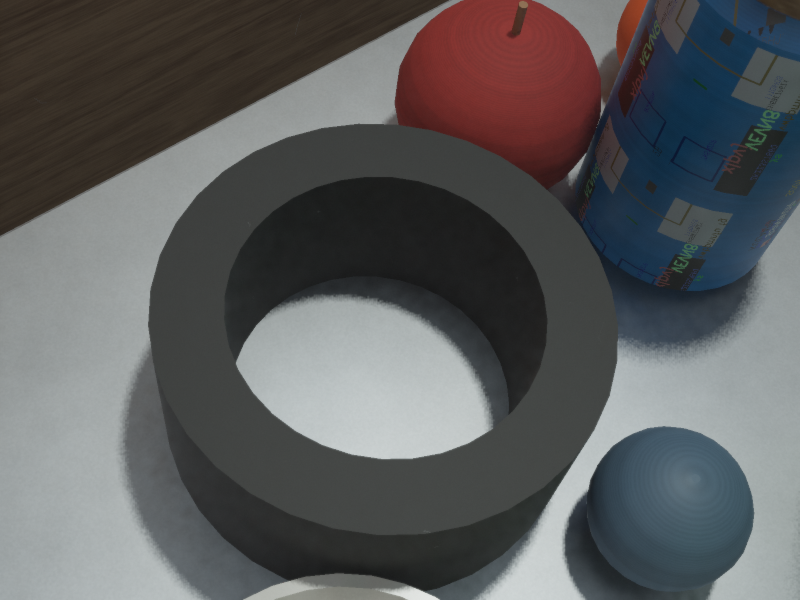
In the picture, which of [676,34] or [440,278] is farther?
[440,278]

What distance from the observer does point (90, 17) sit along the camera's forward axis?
59.9cm

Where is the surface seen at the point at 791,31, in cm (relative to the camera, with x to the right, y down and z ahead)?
(8.4, -5.8, 23.5)

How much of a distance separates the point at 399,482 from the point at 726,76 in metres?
0.117

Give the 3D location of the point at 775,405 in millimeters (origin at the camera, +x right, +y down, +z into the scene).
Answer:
(106, 30, 310)

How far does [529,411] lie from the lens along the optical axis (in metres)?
0.247

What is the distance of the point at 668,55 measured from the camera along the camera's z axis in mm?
260

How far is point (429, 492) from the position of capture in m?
0.235

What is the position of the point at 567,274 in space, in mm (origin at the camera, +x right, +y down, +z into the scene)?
(41, -6, 267)

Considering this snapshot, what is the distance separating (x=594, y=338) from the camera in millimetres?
259

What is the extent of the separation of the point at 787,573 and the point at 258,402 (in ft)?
0.482

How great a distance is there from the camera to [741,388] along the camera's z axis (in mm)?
312

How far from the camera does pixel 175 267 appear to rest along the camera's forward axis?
25.7 centimetres

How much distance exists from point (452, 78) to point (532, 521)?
0.388 ft

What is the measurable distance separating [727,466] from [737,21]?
101 millimetres

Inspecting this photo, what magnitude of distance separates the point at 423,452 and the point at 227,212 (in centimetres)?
8.2

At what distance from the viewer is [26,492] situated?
0.275 meters

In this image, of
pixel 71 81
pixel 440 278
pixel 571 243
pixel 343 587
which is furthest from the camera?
pixel 71 81

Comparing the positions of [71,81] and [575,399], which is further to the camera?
[71,81]

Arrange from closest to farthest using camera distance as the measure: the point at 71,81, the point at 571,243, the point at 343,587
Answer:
the point at 343,587, the point at 571,243, the point at 71,81

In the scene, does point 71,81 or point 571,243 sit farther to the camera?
point 71,81

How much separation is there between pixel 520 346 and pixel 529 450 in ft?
0.163

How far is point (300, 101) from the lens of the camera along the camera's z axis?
348mm
